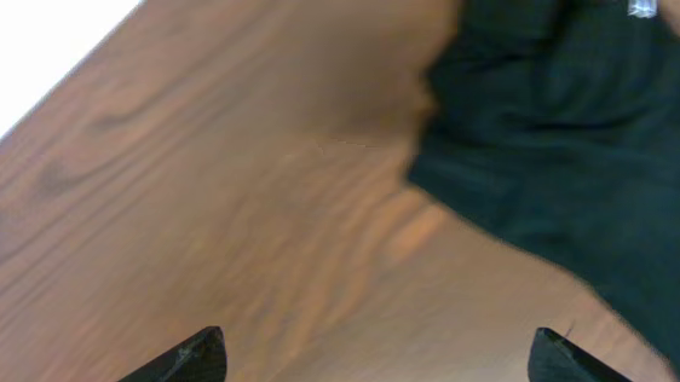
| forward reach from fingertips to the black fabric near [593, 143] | 19.4 centimeters |
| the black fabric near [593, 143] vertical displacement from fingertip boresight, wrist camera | 0.5 centimeters up |
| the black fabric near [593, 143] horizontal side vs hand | Right |
